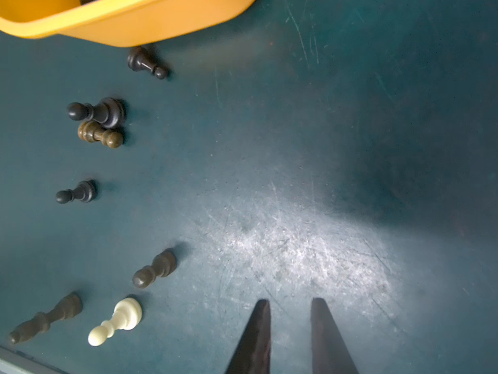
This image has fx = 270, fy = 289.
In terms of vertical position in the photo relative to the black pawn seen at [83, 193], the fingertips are further down.
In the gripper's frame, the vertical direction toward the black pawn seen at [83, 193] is down.
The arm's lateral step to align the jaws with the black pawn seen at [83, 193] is 0.154 metres left.
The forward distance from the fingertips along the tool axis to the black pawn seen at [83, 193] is 0.113 metres.
